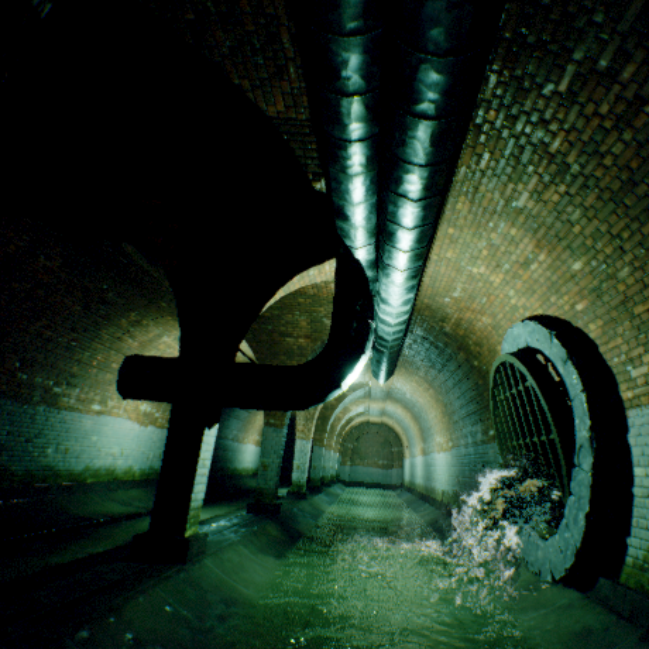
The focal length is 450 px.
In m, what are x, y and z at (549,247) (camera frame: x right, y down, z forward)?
(2.65, -0.91, 5.05)

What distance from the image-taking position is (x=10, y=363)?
920cm

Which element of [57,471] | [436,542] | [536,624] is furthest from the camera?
[57,471]

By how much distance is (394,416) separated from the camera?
2713 centimetres

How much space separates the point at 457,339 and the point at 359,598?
5.45 meters

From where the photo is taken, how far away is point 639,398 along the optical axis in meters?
4.13

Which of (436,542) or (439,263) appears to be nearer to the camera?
(439,263)

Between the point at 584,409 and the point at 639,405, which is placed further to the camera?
the point at 584,409

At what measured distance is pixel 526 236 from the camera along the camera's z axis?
524 cm

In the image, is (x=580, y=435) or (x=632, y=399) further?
(x=580, y=435)

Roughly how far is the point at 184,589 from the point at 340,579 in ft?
10.4

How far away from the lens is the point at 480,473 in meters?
10.2

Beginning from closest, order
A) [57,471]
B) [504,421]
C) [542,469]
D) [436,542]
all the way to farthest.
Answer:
[542,469] → [504,421] → [436,542] → [57,471]

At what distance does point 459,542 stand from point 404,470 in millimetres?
22992

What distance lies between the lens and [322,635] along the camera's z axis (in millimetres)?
4589

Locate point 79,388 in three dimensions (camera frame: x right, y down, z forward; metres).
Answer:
(-5.73, 1.50, 11.31)

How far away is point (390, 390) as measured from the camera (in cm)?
1951

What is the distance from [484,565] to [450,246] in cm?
515

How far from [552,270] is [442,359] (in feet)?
20.9

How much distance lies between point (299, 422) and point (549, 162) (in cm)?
1254

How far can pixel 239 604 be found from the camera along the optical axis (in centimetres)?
475

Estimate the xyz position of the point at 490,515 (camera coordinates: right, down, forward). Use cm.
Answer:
(346, 396, 920)

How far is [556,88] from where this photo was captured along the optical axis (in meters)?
3.49
